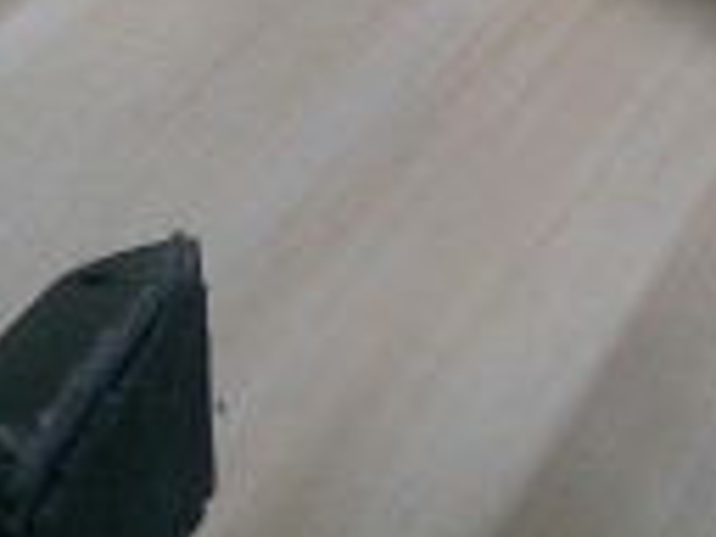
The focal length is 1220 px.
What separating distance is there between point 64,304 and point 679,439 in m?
0.079

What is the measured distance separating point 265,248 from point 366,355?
0.017 meters

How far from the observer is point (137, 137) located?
145 millimetres

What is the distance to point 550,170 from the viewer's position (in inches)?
5.88

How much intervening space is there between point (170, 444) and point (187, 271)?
0.013 m

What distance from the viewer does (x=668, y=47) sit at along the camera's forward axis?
0.520 ft

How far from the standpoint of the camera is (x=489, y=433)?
13.6 centimetres

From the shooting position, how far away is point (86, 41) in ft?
0.489

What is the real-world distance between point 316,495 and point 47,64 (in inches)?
2.36

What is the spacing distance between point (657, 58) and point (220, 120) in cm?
5.8

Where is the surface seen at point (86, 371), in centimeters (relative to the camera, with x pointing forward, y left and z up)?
(7.7, 1.6, -0.6)

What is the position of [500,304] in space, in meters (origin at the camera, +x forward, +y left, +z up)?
(0.142, -0.017, -0.004)

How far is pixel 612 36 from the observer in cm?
15.8

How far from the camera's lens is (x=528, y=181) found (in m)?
0.149

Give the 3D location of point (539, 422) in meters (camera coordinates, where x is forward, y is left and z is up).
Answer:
(0.137, -0.021, -0.017)

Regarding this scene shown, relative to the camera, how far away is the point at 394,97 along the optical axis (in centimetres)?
15.1

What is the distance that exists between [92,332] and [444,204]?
0.235ft

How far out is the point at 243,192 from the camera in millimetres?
144
